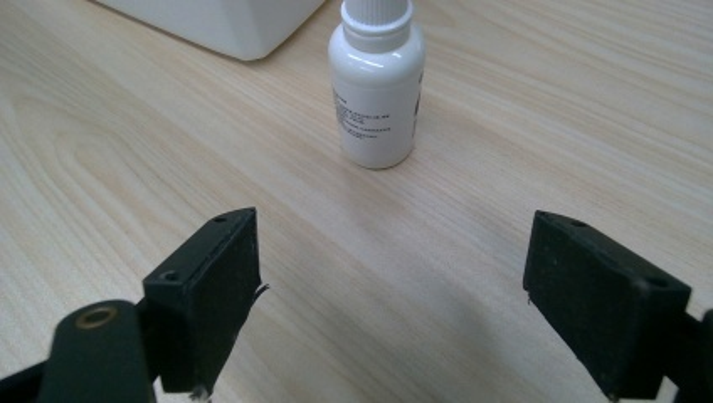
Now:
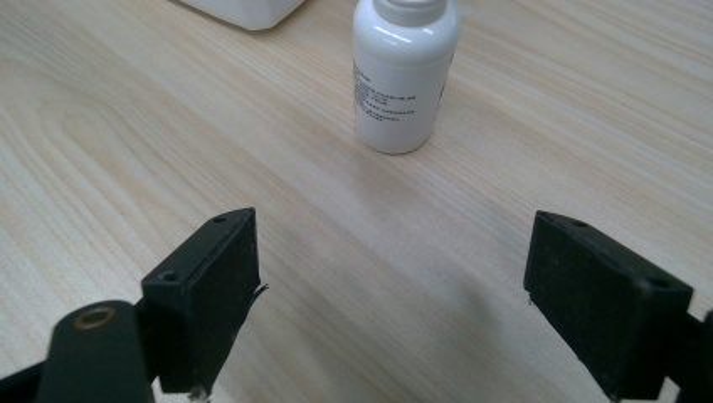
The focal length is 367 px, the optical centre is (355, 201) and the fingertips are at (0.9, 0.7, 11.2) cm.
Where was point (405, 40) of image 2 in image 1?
[376, 65]
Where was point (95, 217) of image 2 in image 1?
[102, 237]
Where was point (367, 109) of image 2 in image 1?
[348, 129]
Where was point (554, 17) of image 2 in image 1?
[528, 35]
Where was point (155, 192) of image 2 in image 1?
[157, 212]
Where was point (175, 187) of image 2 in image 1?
[176, 206]
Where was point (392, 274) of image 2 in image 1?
[376, 281]
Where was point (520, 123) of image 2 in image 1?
[497, 135]
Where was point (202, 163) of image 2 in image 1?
[200, 184]
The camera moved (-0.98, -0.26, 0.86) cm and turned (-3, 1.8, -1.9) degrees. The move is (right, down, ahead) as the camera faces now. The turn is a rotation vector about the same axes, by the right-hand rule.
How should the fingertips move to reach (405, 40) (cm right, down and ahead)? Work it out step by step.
In image 1: (376, 65)
Lens distortion: small
With the camera's turn undone = (376, 65) rotated by (3, -1.8, 1.9) degrees = (370, 44)
Disparity in x = 370 − 405 = -35 px
Pixels from centre = 370 − 355 = 15 px
Depth = (focal length × move right − pixels from centre × move ahead) / disparity = (367 × (-0.98) − 15 × 0.86) / (-35) = (-359.66 − 12.9) / (-35) = -372.56 / (-35) = 10.6 cm
Right of the camera = (x − centre x) × depth / focal length = (405 − 355) × 10.6 / 367 = 1.4 cm
Down from the camera = (y − centre y) × depth / focal length = (40 − 201) × 10.6 / 367 = -4.7 cm
From the fingertips = (right, down, depth) − fingertips = (1.4, -4.7, 10.6) − (0.9, 0.7, 11.2) = (0.5, -5.4, -0.6) cm
Between the fingers? no
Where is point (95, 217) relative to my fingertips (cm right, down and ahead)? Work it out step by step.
In image 1: (102, 237)
Lens distortion: small
With the camera's turn undone = (102, 237) rotated by (3, -1.8, 1.9) degrees = (85, 210)
Disparity in x = 85 − 95 = -10 px
Pixels from centre = 85 − 355 = -270 px
Depth = (focal length × move right − pixels from centre × move ahead) / disparity = (367 × (-0.98) − (-270) × 0.86) / (-10) = (-359.66 − (-232.2)) / (-10) = -127.46 / (-10) = 12.7 cm
Right of the camera = (x − centre x) × depth / focal length = (95 − 355) × 12.7 / 367 = -9.0 cm
Down from the camera = (y − centre y) × depth / focal length = (217 − 201) × 12.7 / 367 = 0.6 cm
From the fingertips = (right, down, depth) − fingertips = (-9.0, 0.6, 12.7) − (0.9, 0.7, 11.2) = (-9.9, -0.1, 1.5) cm
Between the fingers? no
